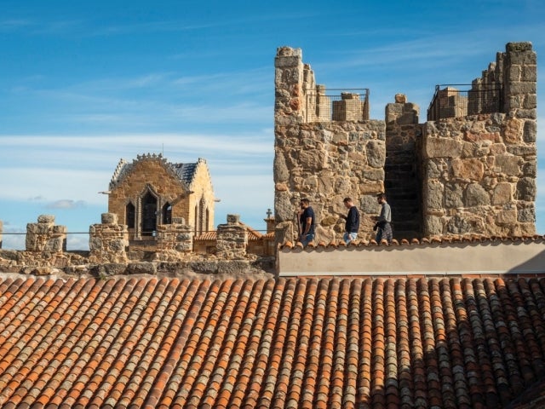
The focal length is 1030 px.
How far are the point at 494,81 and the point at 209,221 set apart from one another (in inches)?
1254

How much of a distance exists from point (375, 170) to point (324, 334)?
14.2ft

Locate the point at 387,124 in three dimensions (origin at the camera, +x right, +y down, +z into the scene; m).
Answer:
(1.91, -1.33, 17.24)

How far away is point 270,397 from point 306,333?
4.88 ft

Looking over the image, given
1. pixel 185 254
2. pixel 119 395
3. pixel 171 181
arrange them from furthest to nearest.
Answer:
pixel 171 181
pixel 185 254
pixel 119 395

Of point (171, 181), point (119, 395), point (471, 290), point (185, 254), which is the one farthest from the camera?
point (171, 181)

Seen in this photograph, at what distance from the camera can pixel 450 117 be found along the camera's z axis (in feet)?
53.1

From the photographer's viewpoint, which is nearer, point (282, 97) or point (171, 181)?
point (282, 97)

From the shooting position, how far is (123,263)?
15101mm

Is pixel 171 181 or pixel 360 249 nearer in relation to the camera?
pixel 360 249

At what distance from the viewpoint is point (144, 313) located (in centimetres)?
1321

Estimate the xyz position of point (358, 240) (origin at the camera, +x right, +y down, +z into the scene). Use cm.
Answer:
(122, 51, 1465)

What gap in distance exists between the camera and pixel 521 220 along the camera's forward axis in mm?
15647

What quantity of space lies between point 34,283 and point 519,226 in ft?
23.7

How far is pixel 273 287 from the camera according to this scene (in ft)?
45.1

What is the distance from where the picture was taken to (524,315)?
12457 millimetres

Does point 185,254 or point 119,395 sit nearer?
point 119,395

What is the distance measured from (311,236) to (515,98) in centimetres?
377

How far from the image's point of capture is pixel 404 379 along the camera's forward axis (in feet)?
37.0

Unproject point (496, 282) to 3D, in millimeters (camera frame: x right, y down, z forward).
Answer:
(2927, 1020, 13497)

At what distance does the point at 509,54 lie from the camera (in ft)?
51.2

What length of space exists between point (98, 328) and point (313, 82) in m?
6.31

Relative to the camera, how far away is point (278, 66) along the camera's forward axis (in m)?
16.1
